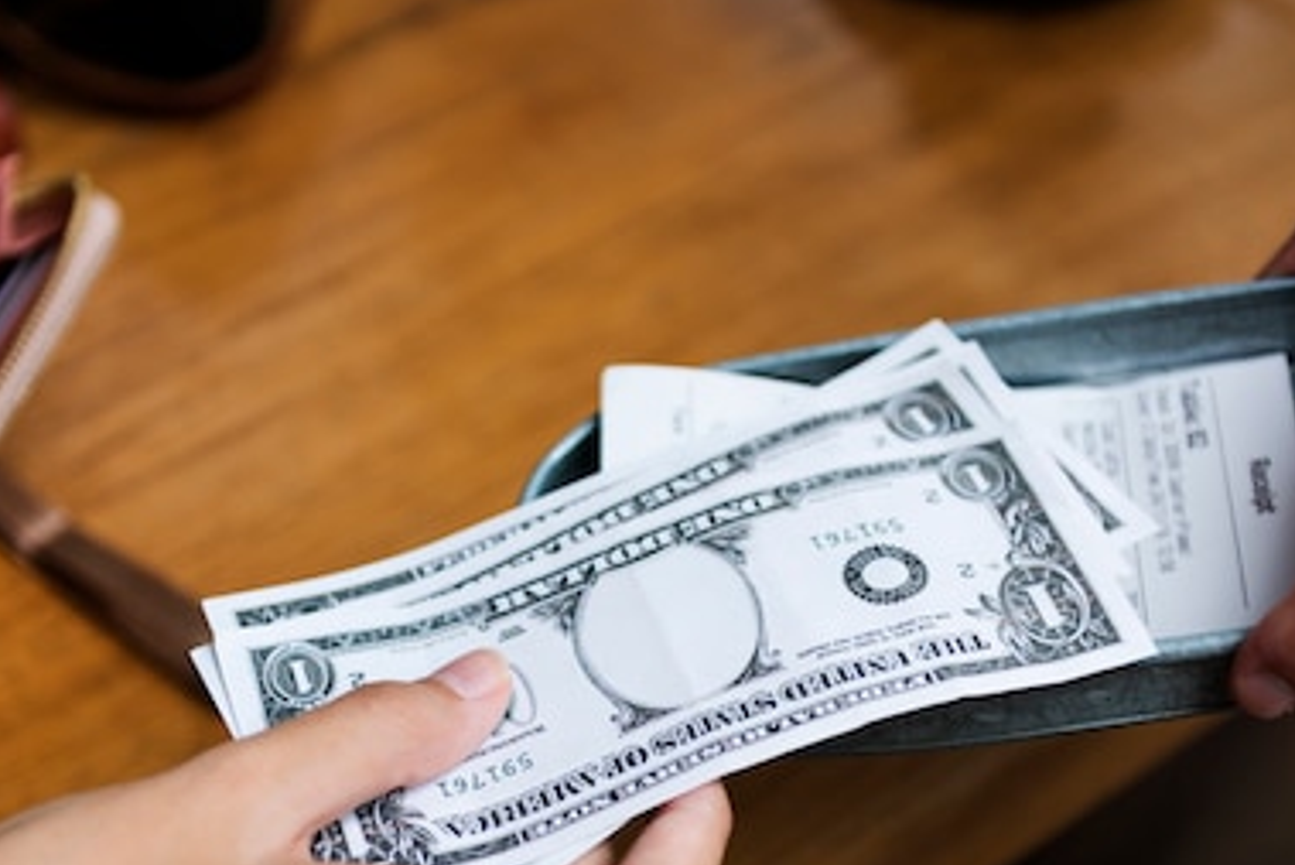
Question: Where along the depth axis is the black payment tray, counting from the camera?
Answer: ~69 cm

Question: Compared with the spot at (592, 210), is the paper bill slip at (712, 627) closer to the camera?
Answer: yes

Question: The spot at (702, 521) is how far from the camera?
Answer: ~64 cm

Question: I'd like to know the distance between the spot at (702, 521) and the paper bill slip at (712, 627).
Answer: ~2 cm

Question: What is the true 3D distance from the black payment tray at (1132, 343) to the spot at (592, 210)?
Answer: ~14 cm

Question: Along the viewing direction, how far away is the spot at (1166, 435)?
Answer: ~68 cm

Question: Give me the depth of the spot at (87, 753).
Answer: ~68 cm

